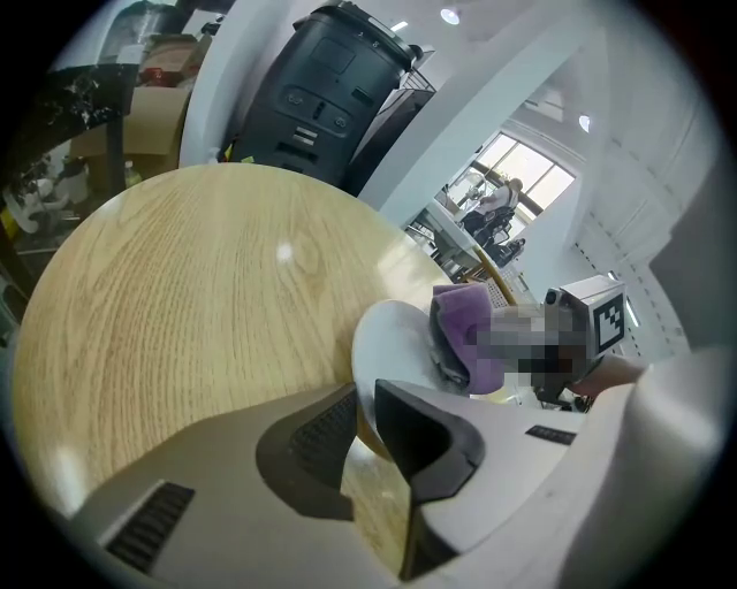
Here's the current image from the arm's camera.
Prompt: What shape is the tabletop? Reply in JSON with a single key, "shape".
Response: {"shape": "round"}

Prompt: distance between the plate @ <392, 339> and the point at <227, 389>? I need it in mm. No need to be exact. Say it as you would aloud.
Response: One hundred twenty-three millimetres.

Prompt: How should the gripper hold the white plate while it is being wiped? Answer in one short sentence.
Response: Grip it firmly but gently by the rim and keep it steady so it doesn't slip.

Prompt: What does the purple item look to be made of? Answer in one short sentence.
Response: It looks like soft fabric.

